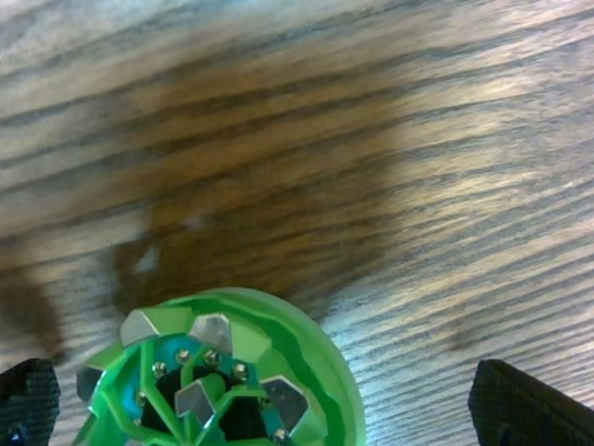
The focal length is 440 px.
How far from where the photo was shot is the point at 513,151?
0.09m

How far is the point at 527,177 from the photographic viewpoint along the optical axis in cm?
9.6

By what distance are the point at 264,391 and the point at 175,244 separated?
3.8 centimetres

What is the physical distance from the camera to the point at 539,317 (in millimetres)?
109

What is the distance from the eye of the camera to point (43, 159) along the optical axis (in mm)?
82

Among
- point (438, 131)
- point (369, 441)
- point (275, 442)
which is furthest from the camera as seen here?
point (369, 441)

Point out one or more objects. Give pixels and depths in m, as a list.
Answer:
- green toy [216,373]: 0.073 m

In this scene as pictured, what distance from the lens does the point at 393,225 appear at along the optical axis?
0.10 metres

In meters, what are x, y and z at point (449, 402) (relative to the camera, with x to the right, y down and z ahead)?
(0.039, 0.046, 0.116)

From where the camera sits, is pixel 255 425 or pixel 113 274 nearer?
pixel 255 425

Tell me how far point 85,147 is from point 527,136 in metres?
0.09

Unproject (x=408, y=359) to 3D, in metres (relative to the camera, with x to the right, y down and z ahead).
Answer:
(0.027, 0.033, 0.110)

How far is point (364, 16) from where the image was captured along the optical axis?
0.264 feet

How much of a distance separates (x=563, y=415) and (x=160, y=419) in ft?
0.21

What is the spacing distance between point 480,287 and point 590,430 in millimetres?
41

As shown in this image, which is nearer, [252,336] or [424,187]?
[252,336]

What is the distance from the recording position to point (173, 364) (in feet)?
0.25

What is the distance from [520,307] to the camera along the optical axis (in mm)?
108
